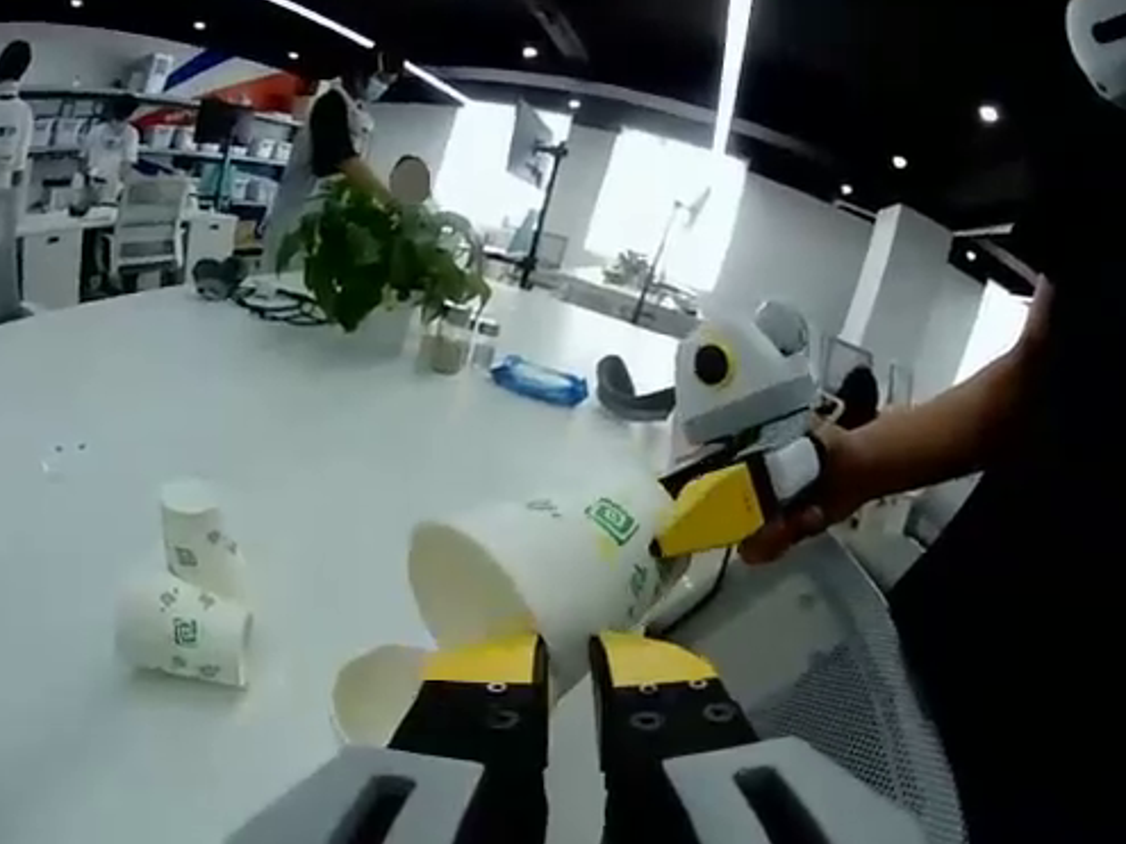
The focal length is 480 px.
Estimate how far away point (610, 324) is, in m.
1.877
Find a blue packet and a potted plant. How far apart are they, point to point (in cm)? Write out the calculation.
Blue packet: pixel (517, 374), depth ≈ 87.6 cm
Potted plant: pixel (376, 258), depth ≈ 70.0 cm
Difference in the image plane ≈ 27.7 cm
Depth difference = 87.6 - 70.0 = 17.6 cm
Straight-line distance = √(difference in the image plane² + depth difference²) = √(27.7² + 17.6²) = 32.8 cm
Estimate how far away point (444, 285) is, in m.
0.801
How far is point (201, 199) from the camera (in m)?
2.880
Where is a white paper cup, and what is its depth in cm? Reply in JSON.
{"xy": [376, 690], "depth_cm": 18.4}
